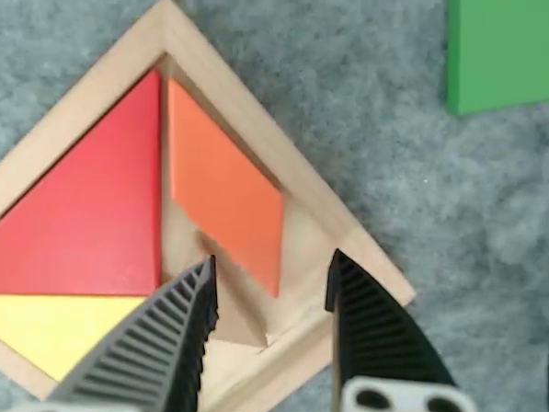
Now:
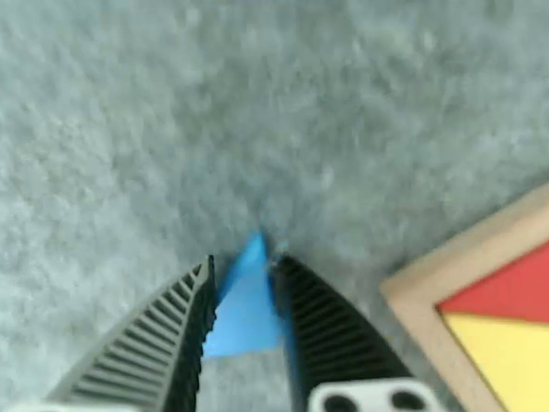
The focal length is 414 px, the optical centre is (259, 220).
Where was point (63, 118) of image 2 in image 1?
out of view
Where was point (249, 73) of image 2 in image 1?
out of view
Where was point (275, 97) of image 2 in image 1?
out of view
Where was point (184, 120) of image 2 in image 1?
out of view
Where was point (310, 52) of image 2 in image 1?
out of view
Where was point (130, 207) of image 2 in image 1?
out of view
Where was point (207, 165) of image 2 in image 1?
out of view
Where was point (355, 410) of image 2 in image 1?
on the gripper
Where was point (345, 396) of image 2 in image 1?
on the gripper
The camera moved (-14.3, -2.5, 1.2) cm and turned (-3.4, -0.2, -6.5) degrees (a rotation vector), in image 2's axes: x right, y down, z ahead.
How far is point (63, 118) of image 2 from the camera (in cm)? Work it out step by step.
Match in image 1: out of view, so can't triangulate
Estimated depth ~ 10.3 cm
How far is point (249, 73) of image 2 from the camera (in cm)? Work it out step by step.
Match in image 1: out of view, so can't triangulate
Estimated depth ~ 9.9 cm
